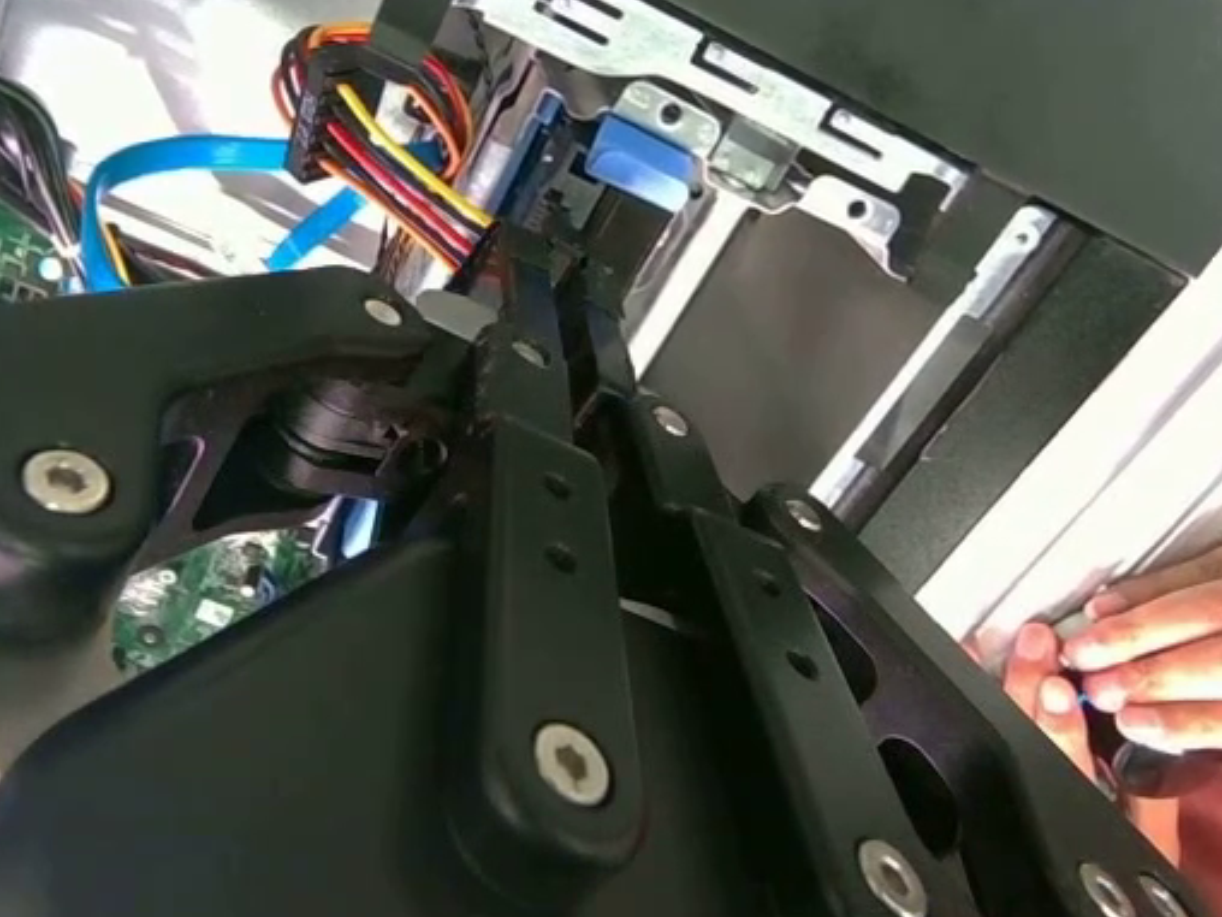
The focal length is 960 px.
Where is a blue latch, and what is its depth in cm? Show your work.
Pixel: (645, 157)
Endpoints: (593, 142), (694, 187)
Apparent size = sqrt((694 - 593)**2 + (187 - 142)**2) = 111 px
True size ~ 1.8 cm
Depth = focal length * true size / apparent size = 960 * 1.8 / 111 = 15.6 cm
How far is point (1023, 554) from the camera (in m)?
0.394
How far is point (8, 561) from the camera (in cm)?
6.6
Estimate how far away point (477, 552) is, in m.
0.083
